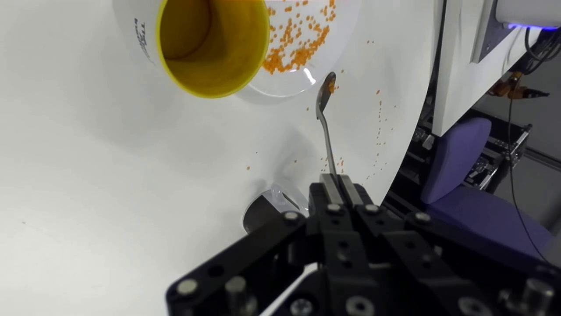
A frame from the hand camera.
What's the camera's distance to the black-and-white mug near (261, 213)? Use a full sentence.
The z-distance from the camera to the black-and-white mug near (261, 213) is 43.9 centimeters.
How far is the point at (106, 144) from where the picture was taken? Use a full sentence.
Relative to the camera, the point at (106, 144) sits at a depth of 28.0 centimeters.
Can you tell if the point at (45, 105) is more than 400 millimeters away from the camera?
No.
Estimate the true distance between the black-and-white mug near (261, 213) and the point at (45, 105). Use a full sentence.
The distance of the black-and-white mug near (261, 213) from the point at (45, 105) is about 28.5 centimeters.
